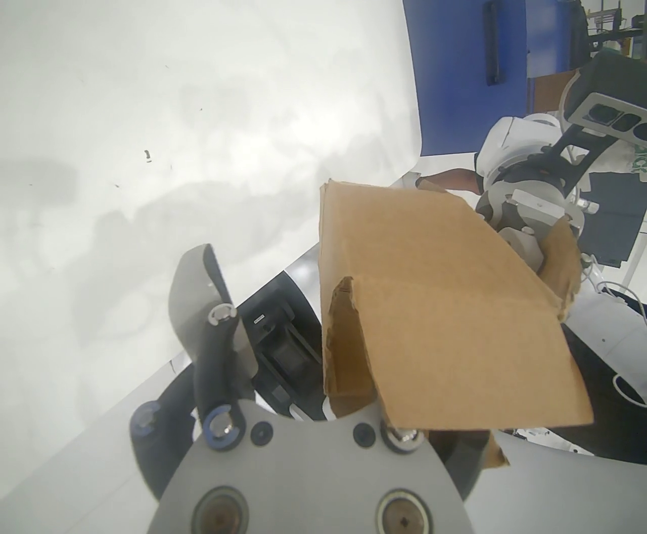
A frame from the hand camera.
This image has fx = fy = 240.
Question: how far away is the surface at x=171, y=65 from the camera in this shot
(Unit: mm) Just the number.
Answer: 231

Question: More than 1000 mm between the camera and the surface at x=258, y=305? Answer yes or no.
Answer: no

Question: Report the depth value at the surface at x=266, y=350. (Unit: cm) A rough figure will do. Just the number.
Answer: 85

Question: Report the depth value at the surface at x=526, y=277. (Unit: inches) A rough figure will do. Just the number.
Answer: 4

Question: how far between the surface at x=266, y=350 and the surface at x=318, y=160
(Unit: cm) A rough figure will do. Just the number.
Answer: 69

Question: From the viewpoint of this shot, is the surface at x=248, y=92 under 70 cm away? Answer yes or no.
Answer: yes

